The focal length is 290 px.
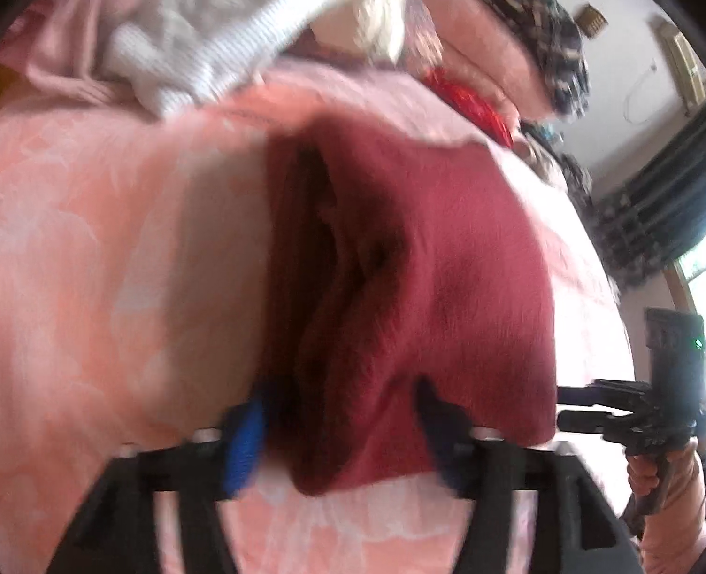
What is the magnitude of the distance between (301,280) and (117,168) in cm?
17.5

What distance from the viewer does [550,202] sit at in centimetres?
58.6

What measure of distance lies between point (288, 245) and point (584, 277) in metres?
0.628

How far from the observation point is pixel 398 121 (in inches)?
14.11

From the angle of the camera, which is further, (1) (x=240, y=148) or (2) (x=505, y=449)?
(1) (x=240, y=148)

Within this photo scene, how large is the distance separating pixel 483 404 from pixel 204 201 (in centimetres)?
22.5

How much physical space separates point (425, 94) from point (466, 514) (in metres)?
0.710

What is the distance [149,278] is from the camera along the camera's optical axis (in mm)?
135

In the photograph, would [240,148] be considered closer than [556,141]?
Yes

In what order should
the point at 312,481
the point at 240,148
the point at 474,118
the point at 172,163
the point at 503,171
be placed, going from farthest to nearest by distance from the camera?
the point at 474,118, the point at 503,171, the point at 240,148, the point at 172,163, the point at 312,481

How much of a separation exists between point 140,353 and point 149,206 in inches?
3.95

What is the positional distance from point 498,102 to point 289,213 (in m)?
0.787

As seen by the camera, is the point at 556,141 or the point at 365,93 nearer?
the point at 365,93

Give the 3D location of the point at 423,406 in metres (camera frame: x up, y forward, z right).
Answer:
(-0.043, 0.098, 0.026)

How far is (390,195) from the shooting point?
131 mm

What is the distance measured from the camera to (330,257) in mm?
179

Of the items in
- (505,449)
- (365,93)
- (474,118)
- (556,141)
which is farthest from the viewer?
(556,141)

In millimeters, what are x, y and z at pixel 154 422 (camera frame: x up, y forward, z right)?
(-64, 104, -96)

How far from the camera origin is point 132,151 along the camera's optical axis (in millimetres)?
166

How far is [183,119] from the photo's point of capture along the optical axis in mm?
204

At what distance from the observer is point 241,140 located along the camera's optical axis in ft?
0.717

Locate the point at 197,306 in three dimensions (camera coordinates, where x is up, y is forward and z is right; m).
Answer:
(-0.010, 0.141, -0.085)

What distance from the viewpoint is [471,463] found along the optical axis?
0.068 m
